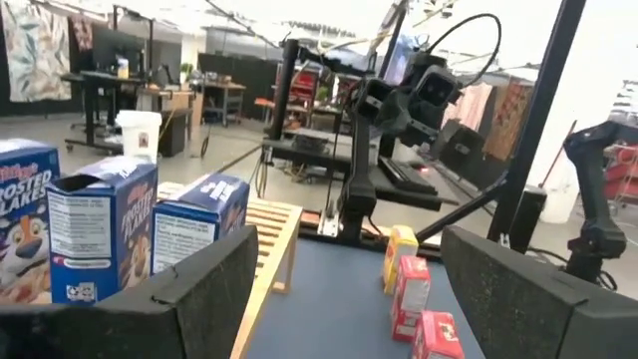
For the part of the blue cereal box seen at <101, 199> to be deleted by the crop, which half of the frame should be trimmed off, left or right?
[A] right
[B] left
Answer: [B] left
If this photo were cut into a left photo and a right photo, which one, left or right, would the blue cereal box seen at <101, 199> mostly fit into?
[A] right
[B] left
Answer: [B] left
